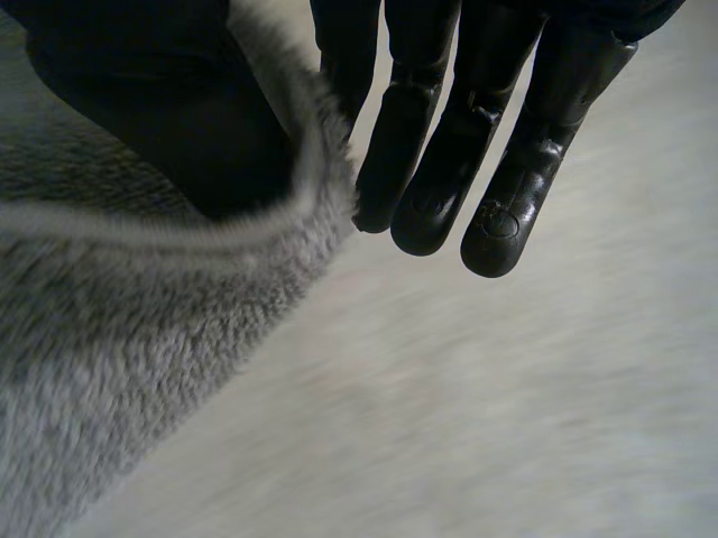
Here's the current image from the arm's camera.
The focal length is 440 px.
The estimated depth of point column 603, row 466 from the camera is 62.6 centimetres.
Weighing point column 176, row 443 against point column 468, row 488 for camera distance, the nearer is point column 176, row 443.
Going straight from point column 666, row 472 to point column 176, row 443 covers 68.6 centimetres.
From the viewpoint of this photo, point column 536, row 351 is 64.4 centimetres away.
